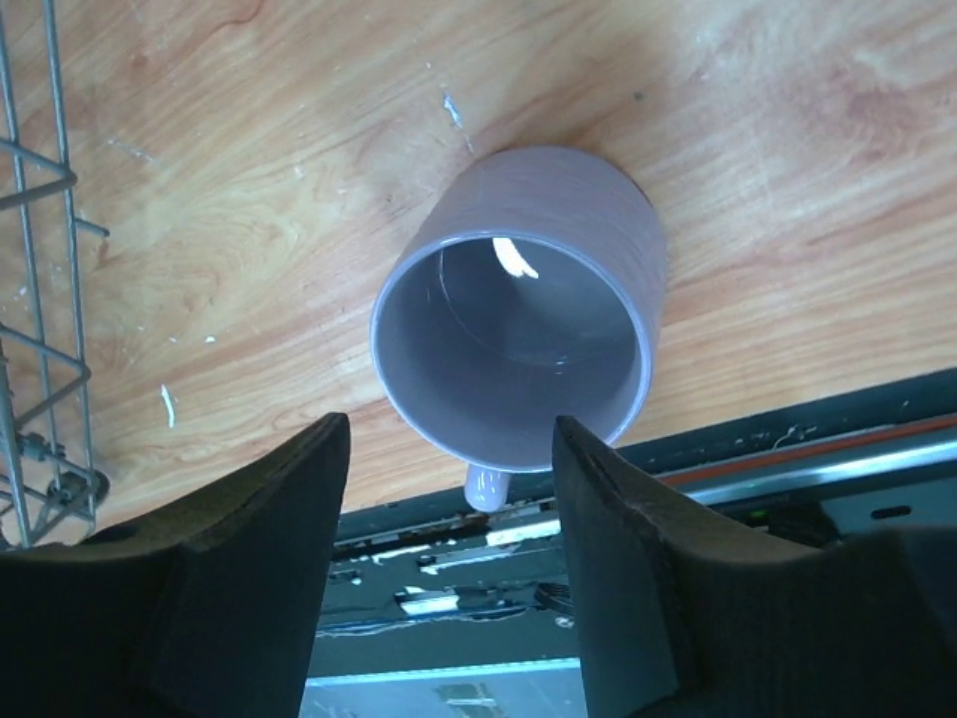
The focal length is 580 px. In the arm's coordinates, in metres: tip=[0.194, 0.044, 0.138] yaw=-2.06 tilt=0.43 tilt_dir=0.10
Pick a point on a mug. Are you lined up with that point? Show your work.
Mug: at (516, 313)
Spot straight below the gripper: (530, 265)
Gap right in the image ≈ -0.006 m
Gap up in the image ≈ -0.023 m
Image right, in the arm's axes = (cos(yaw), sin(yaw)) = (cos(-2.06), sin(-2.06)) = (-0.470, -0.883)
Image up, in the arm's axes = (-sin(yaw), cos(yaw)) = (0.883, -0.470)
Move = gap right × image right + gap up × image up = -0.006 × (-0.470, -0.883) + (-0.023) × (0.883, -0.470) = (-0.017, 0.016) m
Goal = tip + move = (0.194, 0.044) + (-0.017, 0.016) = (0.177, 0.060) m
Distance to move = √((-0.017)² + 0.016²) = 0.023 m
Lined up (within 0.02 m)? 0.023 ≥ 0.02, so no
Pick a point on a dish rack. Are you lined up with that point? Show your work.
Dish rack: at (32, 449)
Spot straight below the gripper: (530, 265)
Gap right in the image ≈ -0.297 m
Gap up in the image ≈ -0.136 m
Image right, in the arm's axes = (cos(yaw), sin(yaw)) = (cos(-2.06), sin(-2.06)) = (-0.470, -0.883)
Image up, in the arm's axes = (-sin(yaw), cos(yaw)) = (0.883, -0.470)
Move = gap right × image right + gap up × image up = -0.297 × (-0.470, -0.883) + (-0.136) × (0.883, -0.470) = (0.020, 0.326) m
Goal = tip + move = (0.194, 0.044) + (0.020, 0.326) = (0.214, 0.370) m
Distance to move = √(0.020² + 0.326²) = 0.327 m
Lined up (within 0.02 m)? 0.327 ≥ 0.02, so no
